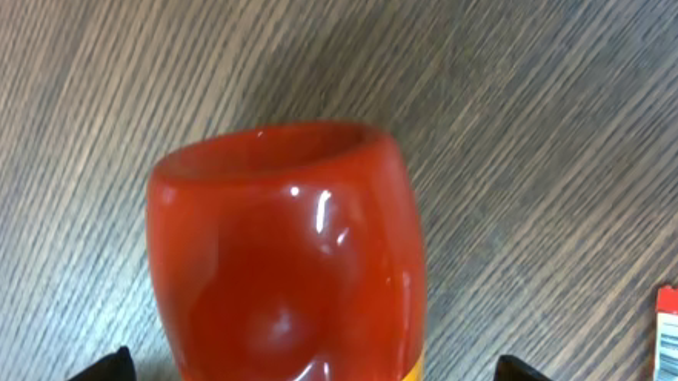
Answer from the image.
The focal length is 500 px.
[INFO] camera depth of the point at column 454, row 40: 5.3 inches
[INFO] the point at column 568, row 266 camera range: 5.7 inches
[INFO] the point at column 568, row 266 to the point at column 538, row 378 dist: 2.9 inches
[INFO] the point at column 220, row 284 to the point at column 79, row 96 straight line: 3.9 inches
